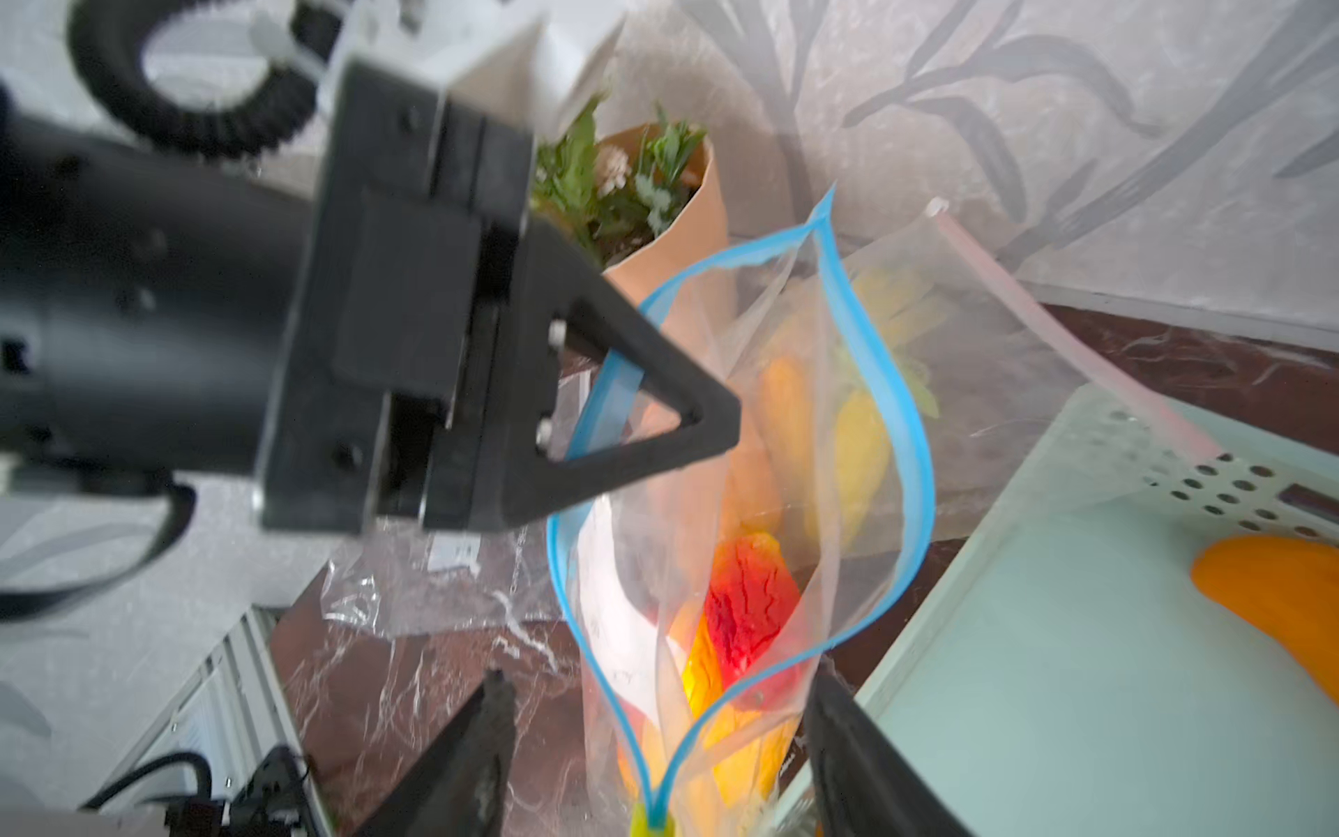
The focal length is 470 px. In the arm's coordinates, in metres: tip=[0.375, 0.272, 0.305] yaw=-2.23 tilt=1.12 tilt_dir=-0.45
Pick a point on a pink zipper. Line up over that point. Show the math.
Pink zipper: at (1073, 347)
Spot straight below the gripper: (829, 752)
Offset right in the picture ≈ 0.197 m
Offset up in the picture ≈ 0.195 m
Picture right, in the arm's axes = (cos(yaw), sin(yaw)) = (cos(-2.23), sin(-2.23)) = (-0.612, -0.790)
Picture up, in the arm's axes = (-sin(yaw), cos(yaw)) = (0.790, -0.612)
Move = offset right * picture right + offset up * picture up = 0.197 * (-0.612, -0.790) + 0.195 * (0.790, -0.612) = (0.033, -0.275) m
Goal = tip + move = (0.375, 0.272) + (0.033, -0.275) = (0.408, -0.003) m
Length of the move = sqrt(0.033^2 + (-0.275)^2) = 0.277 m
Lined up to begin with (within 0.02 m)? 0.277 >= 0.02, so no
